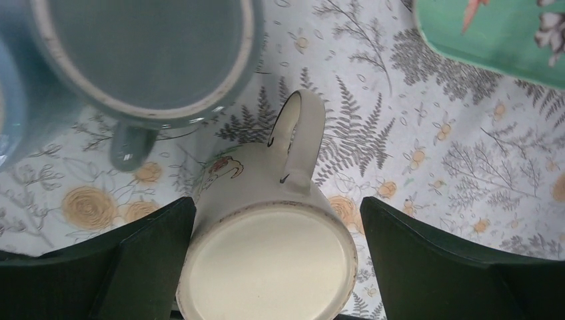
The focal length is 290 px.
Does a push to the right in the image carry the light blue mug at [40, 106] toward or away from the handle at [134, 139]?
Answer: toward
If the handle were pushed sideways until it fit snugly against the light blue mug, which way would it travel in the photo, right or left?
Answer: left
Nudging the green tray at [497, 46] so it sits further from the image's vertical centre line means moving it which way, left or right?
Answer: right
